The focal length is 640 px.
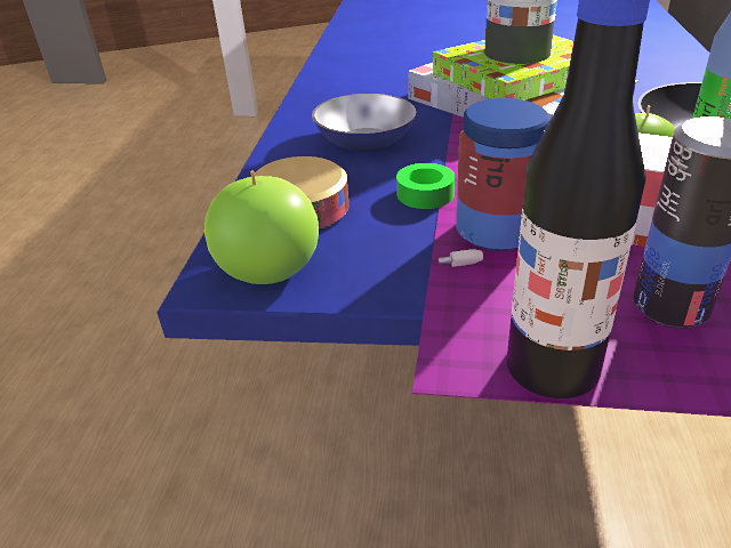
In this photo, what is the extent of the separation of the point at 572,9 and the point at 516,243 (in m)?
0.792

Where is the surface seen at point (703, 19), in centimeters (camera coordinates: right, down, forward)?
(82.4, -62.2, 150.0)

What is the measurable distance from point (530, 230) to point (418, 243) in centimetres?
20.0

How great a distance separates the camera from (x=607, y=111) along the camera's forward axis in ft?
0.935

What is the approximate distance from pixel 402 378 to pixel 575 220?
1106 mm

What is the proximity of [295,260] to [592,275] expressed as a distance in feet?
0.711

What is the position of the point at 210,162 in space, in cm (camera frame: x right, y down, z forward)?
(-54.5, -39.3, 229.1)

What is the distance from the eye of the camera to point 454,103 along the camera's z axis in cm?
73.3

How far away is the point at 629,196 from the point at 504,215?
18.2 cm

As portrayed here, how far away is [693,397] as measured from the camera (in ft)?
1.219

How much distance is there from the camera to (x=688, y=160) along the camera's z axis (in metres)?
0.358

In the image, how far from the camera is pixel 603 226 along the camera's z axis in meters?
0.306

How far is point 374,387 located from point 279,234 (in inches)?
37.95

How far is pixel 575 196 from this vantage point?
0.299m

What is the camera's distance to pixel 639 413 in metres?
1.260

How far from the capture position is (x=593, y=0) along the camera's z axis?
0.264 metres

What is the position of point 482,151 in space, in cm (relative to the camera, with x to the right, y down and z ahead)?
(8.5, -9.0, 46.0)

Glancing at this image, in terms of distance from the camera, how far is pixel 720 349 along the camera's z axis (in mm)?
403
